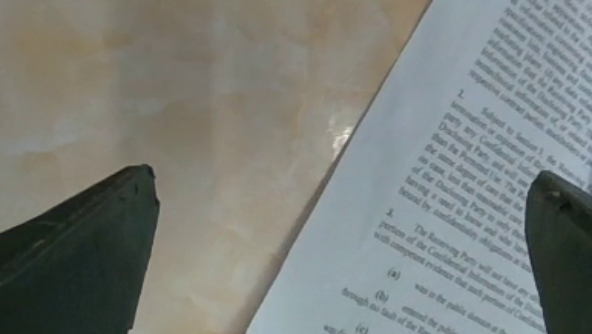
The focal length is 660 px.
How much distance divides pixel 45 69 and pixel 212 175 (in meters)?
0.056

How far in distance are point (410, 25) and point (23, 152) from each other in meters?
0.122

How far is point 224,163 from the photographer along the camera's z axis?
203 mm

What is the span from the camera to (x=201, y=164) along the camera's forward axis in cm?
20.1

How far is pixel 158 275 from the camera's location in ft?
0.671

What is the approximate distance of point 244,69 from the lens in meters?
0.199

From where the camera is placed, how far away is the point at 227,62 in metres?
0.197

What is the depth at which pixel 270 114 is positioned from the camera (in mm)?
205

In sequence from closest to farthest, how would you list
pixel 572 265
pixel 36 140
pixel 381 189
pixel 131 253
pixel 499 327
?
pixel 572 265 < pixel 131 253 < pixel 36 140 < pixel 381 189 < pixel 499 327

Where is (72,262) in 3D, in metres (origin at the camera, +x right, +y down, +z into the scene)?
(-0.035, 0.015, 0.109)

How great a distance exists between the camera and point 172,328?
209mm

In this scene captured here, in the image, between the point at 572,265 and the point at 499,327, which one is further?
the point at 499,327

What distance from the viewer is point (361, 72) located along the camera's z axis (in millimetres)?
211

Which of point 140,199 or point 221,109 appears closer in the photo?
point 140,199

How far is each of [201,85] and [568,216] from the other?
114 mm

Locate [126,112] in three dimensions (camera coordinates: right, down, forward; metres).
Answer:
(-0.048, -0.016, 0.191)

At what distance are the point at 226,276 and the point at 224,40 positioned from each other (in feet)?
0.239

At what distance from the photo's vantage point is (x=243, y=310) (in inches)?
8.46

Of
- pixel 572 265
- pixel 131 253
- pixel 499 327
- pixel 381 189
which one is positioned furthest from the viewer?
pixel 499 327

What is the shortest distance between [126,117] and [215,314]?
6.8cm

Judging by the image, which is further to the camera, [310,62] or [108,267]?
[310,62]

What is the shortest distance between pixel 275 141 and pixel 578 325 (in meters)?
0.113

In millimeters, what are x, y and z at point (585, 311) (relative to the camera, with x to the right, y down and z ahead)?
(49, 24, 112)
